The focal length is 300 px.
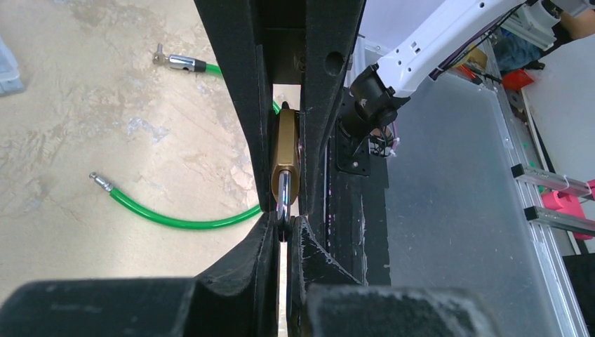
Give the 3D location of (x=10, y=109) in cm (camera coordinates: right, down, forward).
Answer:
(-37.8, -7.7, 38.9)

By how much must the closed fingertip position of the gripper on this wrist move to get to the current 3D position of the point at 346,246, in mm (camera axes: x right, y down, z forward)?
(81, 99, 343)

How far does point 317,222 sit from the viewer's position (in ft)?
1.62

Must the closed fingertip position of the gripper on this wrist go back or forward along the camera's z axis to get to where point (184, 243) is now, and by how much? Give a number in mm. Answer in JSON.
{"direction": "forward", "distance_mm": 254}

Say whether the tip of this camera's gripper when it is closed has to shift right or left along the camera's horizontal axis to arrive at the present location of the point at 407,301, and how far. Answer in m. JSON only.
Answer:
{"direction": "right", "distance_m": 0.019}

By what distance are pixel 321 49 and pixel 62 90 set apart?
0.47 meters

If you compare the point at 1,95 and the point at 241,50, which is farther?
the point at 1,95

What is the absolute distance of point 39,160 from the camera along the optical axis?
1.238 feet

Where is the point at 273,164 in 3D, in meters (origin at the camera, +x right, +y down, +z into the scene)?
(-0.012, -0.002, 0.132)

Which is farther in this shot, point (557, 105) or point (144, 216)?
point (557, 105)

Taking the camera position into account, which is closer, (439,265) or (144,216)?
(144,216)

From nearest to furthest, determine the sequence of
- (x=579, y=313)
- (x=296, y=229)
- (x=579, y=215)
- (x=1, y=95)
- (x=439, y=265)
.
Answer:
1. (x=296, y=229)
2. (x=1, y=95)
3. (x=439, y=265)
4. (x=579, y=313)
5. (x=579, y=215)

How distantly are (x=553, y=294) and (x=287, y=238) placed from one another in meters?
0.78

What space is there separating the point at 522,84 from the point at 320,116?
125.09 inches

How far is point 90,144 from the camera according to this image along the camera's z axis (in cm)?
40.9

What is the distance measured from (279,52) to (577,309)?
841mm

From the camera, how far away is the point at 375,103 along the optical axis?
0.48m

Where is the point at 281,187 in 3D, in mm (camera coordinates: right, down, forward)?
(-9, 7, 129)

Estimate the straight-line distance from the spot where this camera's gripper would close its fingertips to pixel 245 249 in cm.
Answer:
5.5

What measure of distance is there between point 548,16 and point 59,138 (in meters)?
1.55

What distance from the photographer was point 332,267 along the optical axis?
3.16 inches

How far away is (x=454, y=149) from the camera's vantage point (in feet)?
2.31

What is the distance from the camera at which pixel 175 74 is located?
0.51 meters

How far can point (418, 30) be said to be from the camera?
1.372 ft

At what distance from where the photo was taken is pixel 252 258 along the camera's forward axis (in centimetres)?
8.7

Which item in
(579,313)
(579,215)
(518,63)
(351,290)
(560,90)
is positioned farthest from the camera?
(560,90)

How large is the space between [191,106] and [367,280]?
39.7 centimetres
